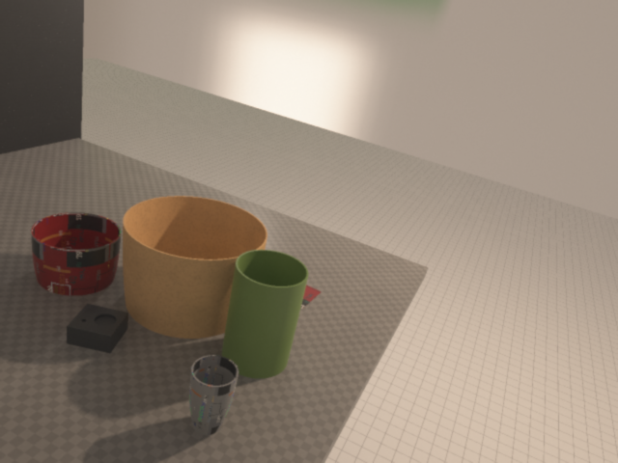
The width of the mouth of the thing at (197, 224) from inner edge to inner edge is 24.1 cm.
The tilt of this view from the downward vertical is 65 deg.
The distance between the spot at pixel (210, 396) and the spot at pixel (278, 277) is 25.9 cm.
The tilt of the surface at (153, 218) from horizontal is 88 deg.
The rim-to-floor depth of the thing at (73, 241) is 9.4 cm.
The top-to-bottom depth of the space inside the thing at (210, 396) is 9.3 cm.
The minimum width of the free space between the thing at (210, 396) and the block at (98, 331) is 17.7 cm.
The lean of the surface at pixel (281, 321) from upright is 0 deg.
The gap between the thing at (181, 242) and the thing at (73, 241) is 2.0 cm.
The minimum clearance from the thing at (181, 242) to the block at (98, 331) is 2.0 cm.
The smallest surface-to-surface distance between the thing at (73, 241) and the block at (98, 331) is 6.9 cm.
